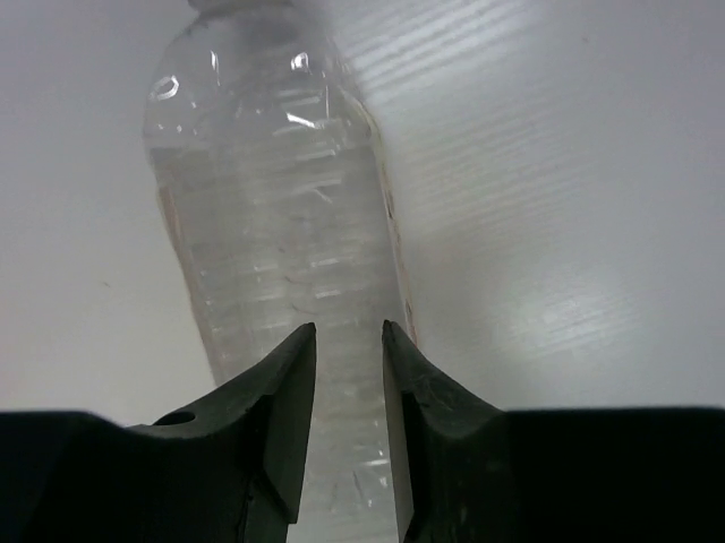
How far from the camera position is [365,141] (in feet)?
0.67

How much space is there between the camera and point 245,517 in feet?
0.21

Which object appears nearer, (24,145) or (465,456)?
(465,456)

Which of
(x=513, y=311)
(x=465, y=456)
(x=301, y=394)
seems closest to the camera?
(x=465, y=456)

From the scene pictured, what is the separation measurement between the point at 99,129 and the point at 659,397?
0.31 m

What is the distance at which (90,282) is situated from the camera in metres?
0.24

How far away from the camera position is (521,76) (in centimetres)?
19.2

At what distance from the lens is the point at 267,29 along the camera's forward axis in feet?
0.66

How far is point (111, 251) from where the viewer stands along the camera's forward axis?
23.8 centimetres

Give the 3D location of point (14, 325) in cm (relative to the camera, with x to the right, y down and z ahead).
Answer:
(-20.4, 2.9, 25.7)

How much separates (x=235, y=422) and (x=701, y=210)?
0.718 feet

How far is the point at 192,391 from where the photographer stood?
253mm

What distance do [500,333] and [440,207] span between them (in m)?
0.07

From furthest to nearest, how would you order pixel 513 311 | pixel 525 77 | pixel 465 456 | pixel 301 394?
pixel 513 311 > pixel 525 77 > pixel 301 394 > pixel 465 456

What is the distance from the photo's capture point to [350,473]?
0.25 meters

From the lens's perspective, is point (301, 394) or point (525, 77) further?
point (525, 77)

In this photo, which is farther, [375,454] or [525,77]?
[375,454]

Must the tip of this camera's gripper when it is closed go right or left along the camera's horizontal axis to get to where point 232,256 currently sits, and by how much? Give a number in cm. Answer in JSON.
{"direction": "left", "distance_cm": 6.0}

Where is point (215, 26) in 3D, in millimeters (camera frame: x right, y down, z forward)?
(-68, -114, 203)

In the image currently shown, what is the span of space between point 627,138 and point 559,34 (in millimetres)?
54

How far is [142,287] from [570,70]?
0.23 metres

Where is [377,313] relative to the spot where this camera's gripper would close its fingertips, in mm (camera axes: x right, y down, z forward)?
(12, 0, 73)

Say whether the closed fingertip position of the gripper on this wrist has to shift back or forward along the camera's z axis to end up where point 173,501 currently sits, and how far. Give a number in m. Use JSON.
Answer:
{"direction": "back", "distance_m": 0.102}

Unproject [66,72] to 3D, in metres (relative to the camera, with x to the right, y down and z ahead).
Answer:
(-0.146, -0.099, 0.216)

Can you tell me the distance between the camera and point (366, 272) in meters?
0.22

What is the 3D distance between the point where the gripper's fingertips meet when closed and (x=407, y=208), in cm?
8.5

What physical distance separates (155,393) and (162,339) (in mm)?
35
